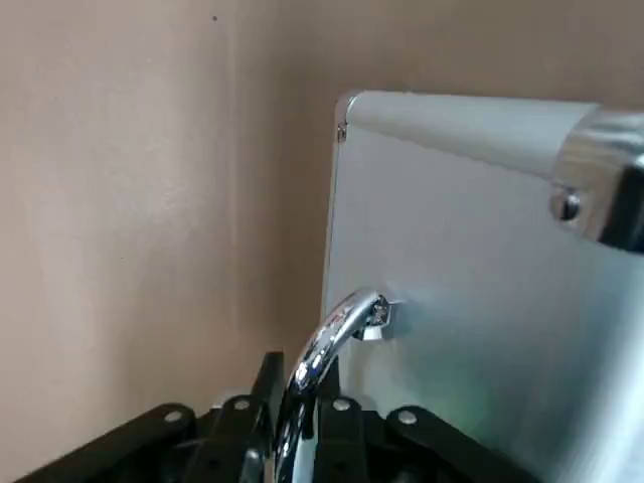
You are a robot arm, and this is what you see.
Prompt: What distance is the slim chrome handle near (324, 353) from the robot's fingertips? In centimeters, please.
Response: 1.9

